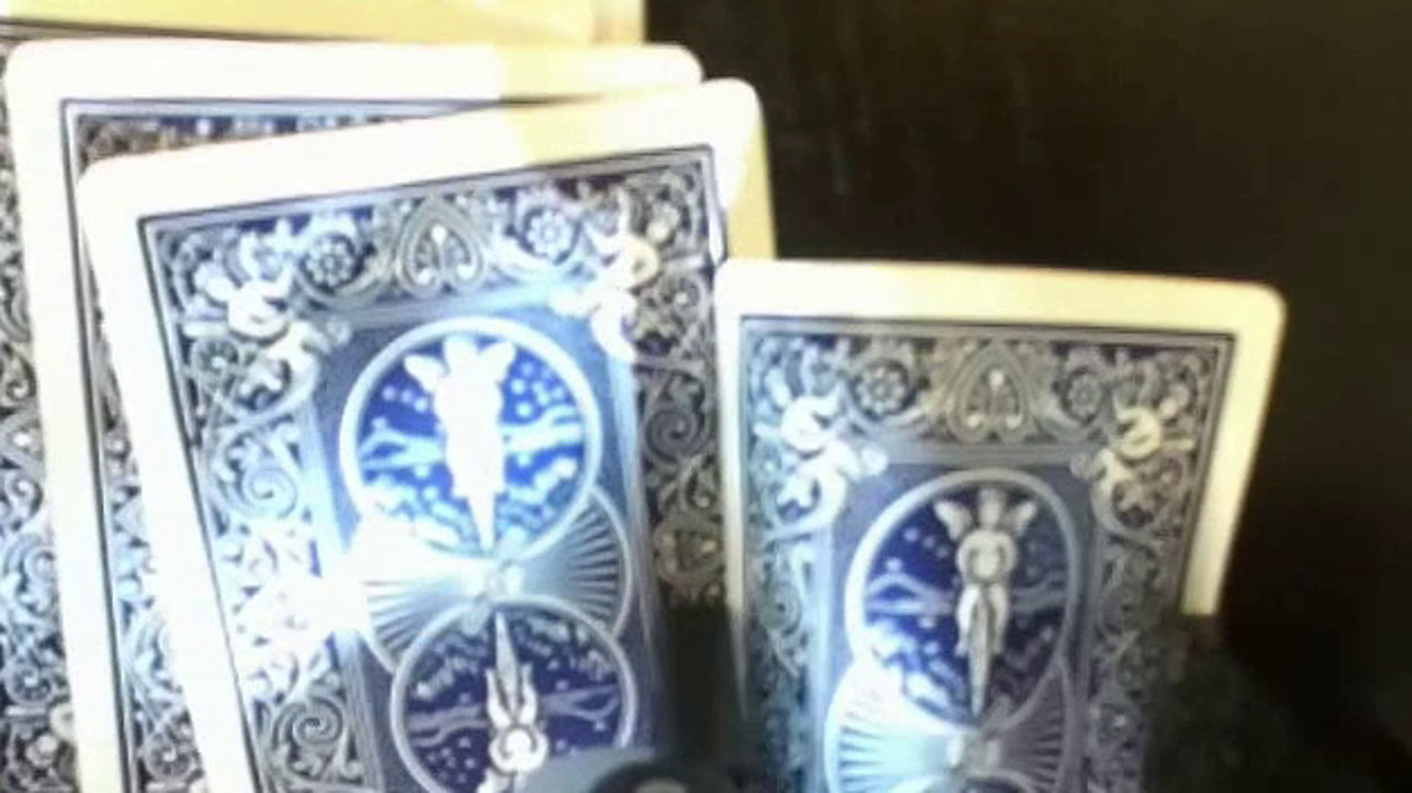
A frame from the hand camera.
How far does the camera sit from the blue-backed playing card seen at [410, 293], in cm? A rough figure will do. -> The camera is 16 cm from the blue-backed playing card seen at [410, 293].
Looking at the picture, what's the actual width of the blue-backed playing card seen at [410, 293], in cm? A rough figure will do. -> Just about 6 cm.
